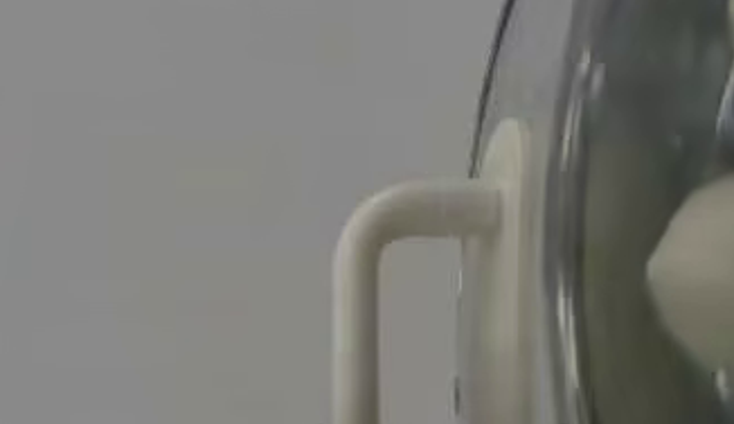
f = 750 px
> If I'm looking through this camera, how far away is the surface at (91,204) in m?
0.539
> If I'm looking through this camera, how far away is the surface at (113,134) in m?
0.551
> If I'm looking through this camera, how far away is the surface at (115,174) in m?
0.546
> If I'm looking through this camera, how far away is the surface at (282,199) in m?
0.557
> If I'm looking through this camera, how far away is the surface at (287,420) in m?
0.529
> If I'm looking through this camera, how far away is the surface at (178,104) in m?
0.560
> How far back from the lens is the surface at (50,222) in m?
0.533
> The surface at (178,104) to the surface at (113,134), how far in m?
0.053
